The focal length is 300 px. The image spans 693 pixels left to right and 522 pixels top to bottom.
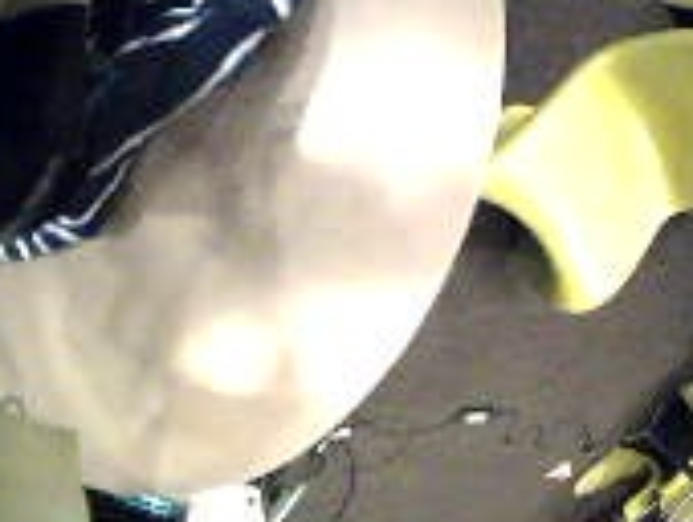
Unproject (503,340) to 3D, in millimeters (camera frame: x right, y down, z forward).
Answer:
(619, 334, 1113)

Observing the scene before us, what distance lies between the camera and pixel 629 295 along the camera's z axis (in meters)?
1.112

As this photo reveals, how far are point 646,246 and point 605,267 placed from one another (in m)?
0.159

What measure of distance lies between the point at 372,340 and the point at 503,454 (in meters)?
1.645

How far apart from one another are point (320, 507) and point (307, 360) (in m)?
1.618

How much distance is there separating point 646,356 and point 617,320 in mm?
530

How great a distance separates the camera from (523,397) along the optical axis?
121.3 centimetres

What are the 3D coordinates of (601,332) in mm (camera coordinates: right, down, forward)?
(1215, 382, 1153)

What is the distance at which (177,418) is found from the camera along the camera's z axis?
239mm

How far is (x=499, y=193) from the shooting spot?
54.4cm

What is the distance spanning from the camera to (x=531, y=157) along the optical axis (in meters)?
0.482

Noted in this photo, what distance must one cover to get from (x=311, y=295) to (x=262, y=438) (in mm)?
143

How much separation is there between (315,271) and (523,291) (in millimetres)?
1107

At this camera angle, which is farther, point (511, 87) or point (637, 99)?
point (511, 87)

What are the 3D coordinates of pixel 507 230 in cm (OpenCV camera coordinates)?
(57.0, -10.4, 98.8)

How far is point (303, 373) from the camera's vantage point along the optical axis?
0.232 m

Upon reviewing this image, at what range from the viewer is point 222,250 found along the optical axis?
20.5 centimetres

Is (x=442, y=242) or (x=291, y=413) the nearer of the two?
(x=442, y=242)

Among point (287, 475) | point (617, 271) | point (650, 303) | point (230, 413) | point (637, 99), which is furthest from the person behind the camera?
point (650, 303)

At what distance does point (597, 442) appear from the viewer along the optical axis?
1.412 m

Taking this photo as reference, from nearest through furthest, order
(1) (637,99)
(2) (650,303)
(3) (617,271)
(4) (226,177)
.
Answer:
(4) (226,177)
(1) (637,99)
(3) (617,271)
(2) (650,303)

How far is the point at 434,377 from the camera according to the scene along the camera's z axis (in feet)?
3.728

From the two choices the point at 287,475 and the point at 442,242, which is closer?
the point at 442,242
